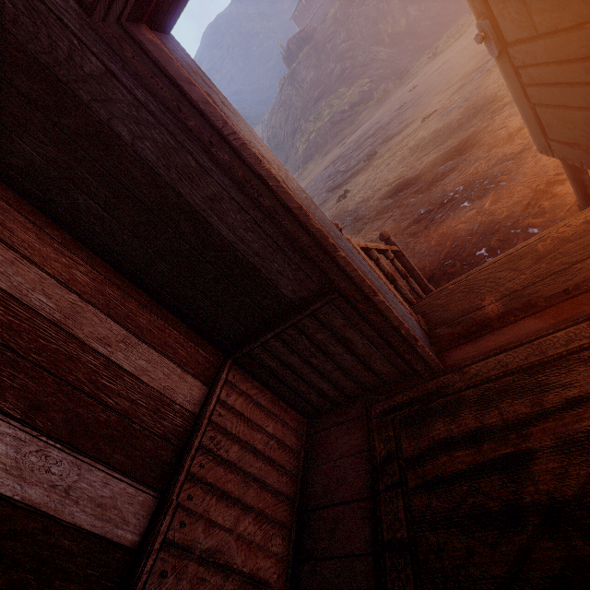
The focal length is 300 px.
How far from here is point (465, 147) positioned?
6145mm

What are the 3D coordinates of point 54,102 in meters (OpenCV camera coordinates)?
(-1.07, -0.85, 1.31)

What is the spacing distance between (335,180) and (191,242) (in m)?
13.1

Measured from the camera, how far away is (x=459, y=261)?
3.86m

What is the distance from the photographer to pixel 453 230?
442 centimetres

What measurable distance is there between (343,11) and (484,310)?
122 feet

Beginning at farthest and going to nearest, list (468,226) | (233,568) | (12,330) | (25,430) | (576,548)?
1. (468,226)
2. (233,568)
3. (12,330)
4. (25,430)
5. (576,548)

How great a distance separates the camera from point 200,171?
1.39m

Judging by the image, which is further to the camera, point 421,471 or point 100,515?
point 421,471

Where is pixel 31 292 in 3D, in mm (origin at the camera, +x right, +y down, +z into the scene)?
(-1260, -11, 1412)

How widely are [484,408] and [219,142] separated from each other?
1763 millimetres

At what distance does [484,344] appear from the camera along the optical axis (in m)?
1.74

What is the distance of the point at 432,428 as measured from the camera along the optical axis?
62.7 inches

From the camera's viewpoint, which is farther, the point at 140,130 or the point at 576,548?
the point at 140,130

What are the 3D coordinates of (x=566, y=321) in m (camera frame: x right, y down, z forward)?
(1.39, 0.13, 1.51)

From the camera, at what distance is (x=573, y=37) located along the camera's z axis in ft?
4.90

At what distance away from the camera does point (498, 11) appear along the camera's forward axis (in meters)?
1.91

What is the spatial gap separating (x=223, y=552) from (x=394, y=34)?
3354cm

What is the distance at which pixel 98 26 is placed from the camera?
1063 millimetres

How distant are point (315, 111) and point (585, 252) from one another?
102 feet

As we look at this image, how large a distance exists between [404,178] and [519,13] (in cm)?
592

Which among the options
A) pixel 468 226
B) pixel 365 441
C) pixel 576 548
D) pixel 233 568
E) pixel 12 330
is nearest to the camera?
pixel 576 548

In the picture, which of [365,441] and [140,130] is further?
[365,441]
